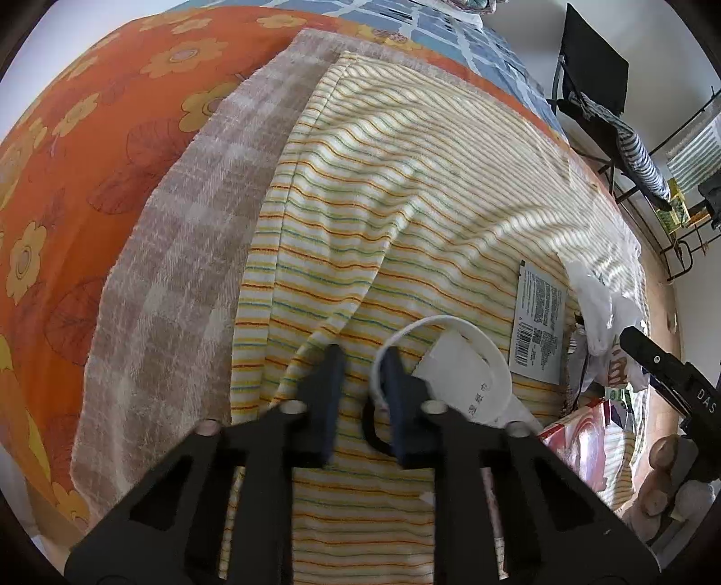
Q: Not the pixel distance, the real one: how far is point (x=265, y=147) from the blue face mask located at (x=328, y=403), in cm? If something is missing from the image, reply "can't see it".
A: can't see it
